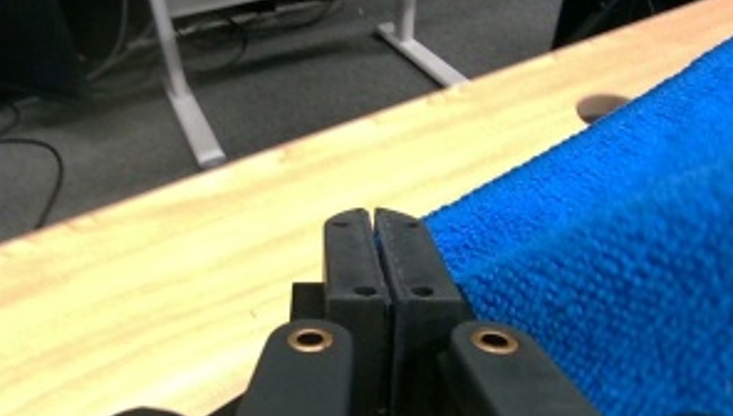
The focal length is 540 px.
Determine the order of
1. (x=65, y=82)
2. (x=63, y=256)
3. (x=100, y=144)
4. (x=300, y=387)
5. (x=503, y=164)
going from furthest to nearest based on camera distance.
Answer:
1. (x=100, y=144)
2. (x=65, y=82)
3. (x=503, y=164)
4. (x=63, y=256)
5. (x=300, y=387)

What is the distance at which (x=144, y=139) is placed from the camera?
1405mm

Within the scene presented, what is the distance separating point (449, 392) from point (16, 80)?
1.623m

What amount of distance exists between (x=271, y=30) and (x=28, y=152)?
0.893m

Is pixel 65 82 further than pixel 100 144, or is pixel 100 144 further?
pixel 100 144

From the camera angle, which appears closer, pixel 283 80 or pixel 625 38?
pixel 625 38

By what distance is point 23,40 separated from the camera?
4.053 ft

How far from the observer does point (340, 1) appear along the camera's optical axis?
2035 mm

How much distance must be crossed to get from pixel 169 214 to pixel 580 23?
1453 mm

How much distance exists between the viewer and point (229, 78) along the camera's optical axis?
5.362 ft

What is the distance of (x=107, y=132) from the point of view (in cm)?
142.7

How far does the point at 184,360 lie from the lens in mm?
238

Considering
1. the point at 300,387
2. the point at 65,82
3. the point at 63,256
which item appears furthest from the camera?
the point at 65,82

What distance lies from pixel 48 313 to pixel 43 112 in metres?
1.513

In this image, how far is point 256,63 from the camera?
5.587 feet

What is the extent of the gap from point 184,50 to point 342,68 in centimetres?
54.6

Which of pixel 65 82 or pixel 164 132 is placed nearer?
pixel 65 82

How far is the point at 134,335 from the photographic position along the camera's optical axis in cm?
24.6

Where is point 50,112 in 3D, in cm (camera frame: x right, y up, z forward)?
(-92.9, 28.2, 149.8)

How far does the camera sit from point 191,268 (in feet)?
0.908

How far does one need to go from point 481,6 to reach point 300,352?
2148mm

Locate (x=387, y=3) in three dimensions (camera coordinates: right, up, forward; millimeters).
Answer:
(72, 759, 2029)

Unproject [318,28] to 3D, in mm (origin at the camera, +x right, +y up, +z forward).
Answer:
(-173, 624, 1875)
